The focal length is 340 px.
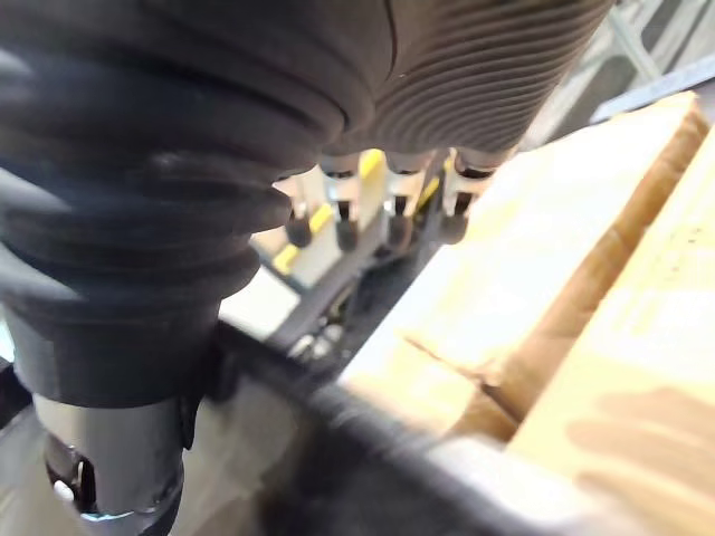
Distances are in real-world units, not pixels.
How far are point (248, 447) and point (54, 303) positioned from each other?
2.54 inches

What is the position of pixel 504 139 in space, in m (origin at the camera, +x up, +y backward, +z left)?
(0.038, -0.089, -0.041)

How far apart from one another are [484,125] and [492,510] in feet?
0.271

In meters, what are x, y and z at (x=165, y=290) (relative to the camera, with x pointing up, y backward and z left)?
(-0.002, -0.061, 0.033)

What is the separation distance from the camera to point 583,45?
0.068 m

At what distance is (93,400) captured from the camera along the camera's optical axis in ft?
0.231

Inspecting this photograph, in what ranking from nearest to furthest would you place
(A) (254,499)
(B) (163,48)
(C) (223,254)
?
(B) (163,48)
(C) (223,254)
(A) (254,499)

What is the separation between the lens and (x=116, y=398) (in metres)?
0.072

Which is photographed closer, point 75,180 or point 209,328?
point 75,180

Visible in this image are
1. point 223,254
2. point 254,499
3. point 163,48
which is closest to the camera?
point 163,48

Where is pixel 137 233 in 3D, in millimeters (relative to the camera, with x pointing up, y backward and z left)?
(7, -51, 32)

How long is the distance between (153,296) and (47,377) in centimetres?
3.1

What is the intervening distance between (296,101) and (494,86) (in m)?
0.044

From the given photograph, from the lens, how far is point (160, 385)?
7.6 centimetres

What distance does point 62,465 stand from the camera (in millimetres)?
77

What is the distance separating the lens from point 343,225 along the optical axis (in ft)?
0.548

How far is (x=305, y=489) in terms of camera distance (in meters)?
0.086

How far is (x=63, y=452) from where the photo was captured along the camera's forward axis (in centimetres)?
7.6

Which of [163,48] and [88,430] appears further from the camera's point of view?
[88,430]

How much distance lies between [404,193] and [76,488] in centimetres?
14.6

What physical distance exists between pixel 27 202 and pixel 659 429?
17.8cm

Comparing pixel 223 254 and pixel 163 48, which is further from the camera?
pixel 223 254

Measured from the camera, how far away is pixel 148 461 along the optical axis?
0.083 metres
